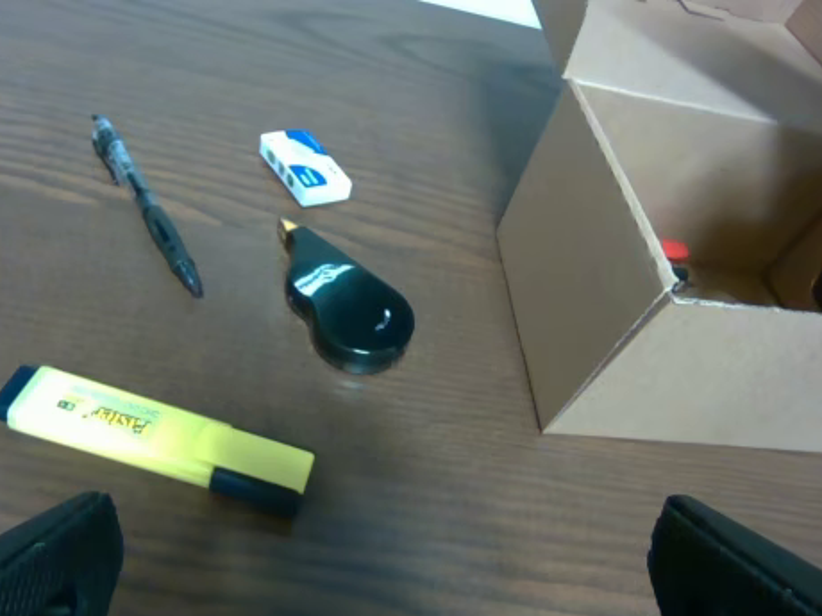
From the wrist camera view, how far is the pen seen at (109, 145) from the fingertips? Tell me briefly. 0.286 metres from the fingertips.
Would you need to slide right to line up with the highlighter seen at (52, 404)? Yes or no? no
So if I just push forward from here, do I pass within 0.02 metres of the eraser seen at (311, 175)? Yes or no? no
how far is the eraser seen at (311, 175) in front of gripper along the direction its pointing
Tell me briefly. The eraser seen at (311, 175): 0.247 metres.
